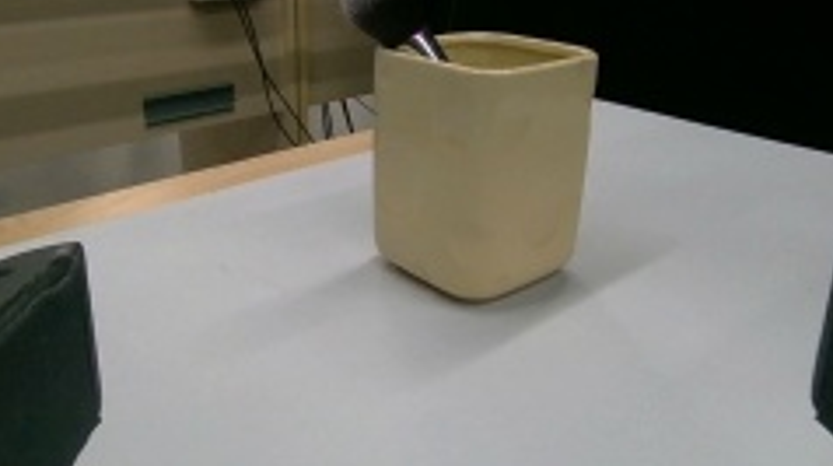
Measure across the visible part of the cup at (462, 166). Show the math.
Actual span ≈ 9.7 cm
Edge pixels: (376, 166), (586, 166)
Span in pixels = 586 - 376 = 210 px
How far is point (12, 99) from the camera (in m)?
1.375
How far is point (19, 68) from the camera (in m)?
1.361
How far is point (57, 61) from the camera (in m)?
1.400
